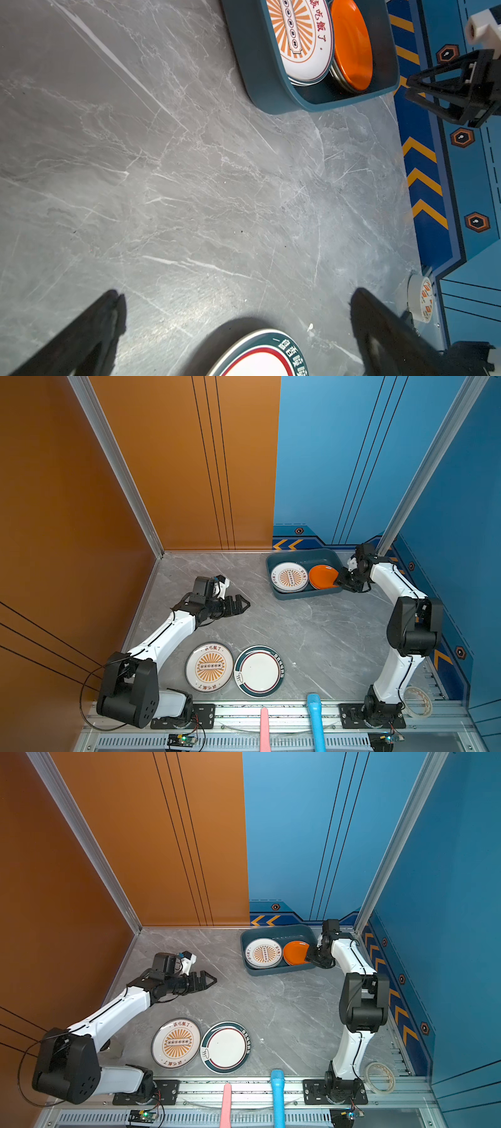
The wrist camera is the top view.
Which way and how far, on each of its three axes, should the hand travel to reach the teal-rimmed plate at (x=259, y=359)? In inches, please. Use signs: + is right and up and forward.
[1.0, -7.8, 3.1]
